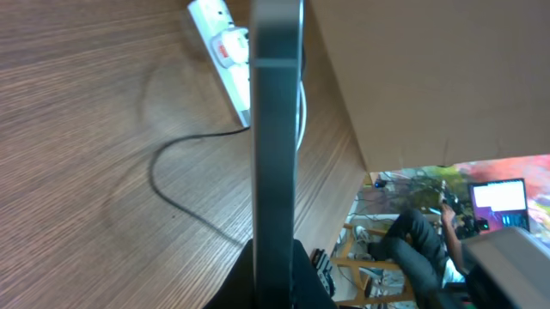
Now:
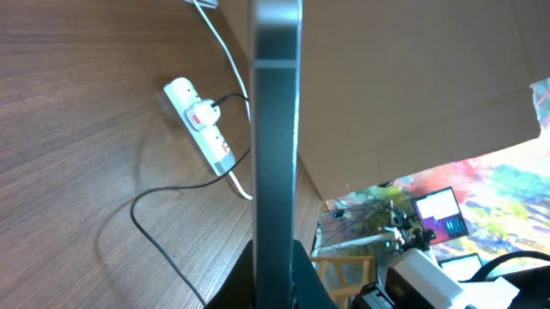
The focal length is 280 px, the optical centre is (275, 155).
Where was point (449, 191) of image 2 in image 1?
[519, 183]
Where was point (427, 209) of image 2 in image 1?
[485, 198]
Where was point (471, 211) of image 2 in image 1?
[540, 210]
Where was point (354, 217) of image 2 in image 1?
[397, 191]
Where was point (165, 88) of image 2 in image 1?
[190, 7]
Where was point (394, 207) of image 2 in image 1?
[446, 188]
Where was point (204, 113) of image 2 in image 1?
[234, 45]
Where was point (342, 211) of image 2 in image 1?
[385, 182]
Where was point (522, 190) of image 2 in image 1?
out of view
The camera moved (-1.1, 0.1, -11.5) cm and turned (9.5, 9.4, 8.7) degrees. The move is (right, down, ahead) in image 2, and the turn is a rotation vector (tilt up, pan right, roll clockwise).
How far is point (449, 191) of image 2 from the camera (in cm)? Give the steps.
Match in image 1: (519, 183)
Lens distortion: small
Without the rotation = (519, 183) rotated by (-9.5, -9.4, -8.7) degrees = (456, 194)
Shift in x = 456 - 449 = 7 px, too small to triangulate
Depth ≈ 230.4 cm
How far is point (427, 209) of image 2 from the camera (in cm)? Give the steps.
Match in image 1: (485, 198)
Lens distortion: small
Without the rotation = (485, 198) rotated by (-9.5, -9.4, -8.7) degrees = (432, 213)
Shift in x = 432 - 427 = 5 px, too small to triangulate
Depth ≈ 239.0 cm
